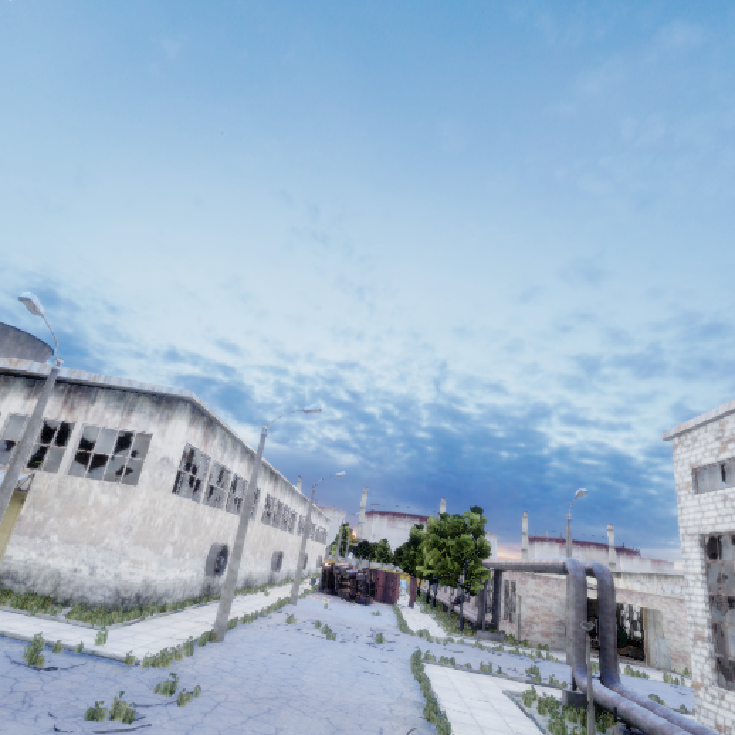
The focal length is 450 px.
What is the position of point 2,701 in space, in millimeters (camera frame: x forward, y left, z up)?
(8682, 7640, -6982)

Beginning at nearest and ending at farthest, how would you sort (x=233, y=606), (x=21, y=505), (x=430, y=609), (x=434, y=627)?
(x=21, y=505)
(x=233, y=606)
(x=434, y=627)
(x=430, y=609)

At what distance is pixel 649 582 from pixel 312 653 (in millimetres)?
55543

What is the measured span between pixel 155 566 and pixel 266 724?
12744 mm

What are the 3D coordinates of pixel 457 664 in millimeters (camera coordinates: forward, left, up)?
(20881, -4148, -14029)

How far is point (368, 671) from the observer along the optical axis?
1662cm

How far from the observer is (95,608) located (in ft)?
58.0

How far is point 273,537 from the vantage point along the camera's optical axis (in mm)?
42558

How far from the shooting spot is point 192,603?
23457mm

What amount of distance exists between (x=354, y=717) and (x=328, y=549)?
39.6m

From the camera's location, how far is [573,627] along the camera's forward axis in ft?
56.5

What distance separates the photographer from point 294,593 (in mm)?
32746

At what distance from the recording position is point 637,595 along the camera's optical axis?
34.6 m

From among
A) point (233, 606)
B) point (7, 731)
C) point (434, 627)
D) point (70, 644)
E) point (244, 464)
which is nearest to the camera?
point (7, 731)

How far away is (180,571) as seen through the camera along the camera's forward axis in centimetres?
2304

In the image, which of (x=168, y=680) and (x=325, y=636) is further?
(x=325, y=636)

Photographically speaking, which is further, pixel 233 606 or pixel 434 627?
pixel 434 627

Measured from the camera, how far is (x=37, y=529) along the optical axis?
1958cm

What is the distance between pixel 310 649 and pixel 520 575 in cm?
2211

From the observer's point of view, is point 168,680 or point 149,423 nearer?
point 168,680

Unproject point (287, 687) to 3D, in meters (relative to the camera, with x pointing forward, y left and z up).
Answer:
(13.08, 2.46, -9.69)

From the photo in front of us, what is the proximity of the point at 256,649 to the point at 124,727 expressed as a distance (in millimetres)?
9454

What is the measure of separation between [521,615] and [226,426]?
2633cm
